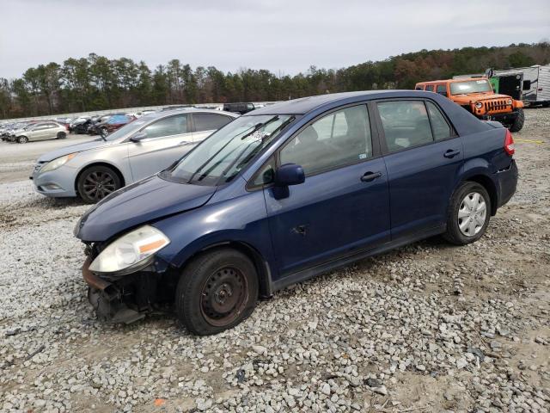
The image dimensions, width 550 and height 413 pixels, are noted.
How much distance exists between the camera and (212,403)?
2.47 meters

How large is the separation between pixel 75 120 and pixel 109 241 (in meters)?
46.4

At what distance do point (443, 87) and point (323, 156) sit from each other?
500 inches

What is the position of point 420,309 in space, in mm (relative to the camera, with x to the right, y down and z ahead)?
(1158, 816, 3340)

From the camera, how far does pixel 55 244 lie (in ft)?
18.1

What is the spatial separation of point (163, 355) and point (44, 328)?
121cm

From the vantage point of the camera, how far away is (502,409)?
2.28 metres

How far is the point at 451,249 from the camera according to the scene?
446 centimetres

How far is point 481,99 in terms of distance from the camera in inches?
511

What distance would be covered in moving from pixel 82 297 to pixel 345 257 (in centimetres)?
247

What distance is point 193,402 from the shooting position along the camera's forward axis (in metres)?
2.50

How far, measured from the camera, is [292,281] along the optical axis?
338 centimetres

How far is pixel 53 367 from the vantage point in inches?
115

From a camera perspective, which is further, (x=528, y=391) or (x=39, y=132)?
(x=39, y=132)

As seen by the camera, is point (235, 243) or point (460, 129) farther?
point (460, 129)

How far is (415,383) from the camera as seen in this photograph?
8.33 feet

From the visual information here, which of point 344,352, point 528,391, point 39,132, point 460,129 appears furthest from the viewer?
point 39,132

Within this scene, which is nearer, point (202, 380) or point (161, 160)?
point (202, 380)

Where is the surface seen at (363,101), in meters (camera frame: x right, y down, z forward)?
(0.80, -0.95, 3.83)

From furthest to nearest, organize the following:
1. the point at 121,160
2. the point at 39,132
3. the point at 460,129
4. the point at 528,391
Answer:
the point at 39,132, the point at 121,160, the point at 460,129, the point at 528,391

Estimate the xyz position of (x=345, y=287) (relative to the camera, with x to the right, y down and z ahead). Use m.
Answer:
(0.64, 0.73, 3.78)

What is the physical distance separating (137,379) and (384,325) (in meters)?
1.78

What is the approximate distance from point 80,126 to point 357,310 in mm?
41446
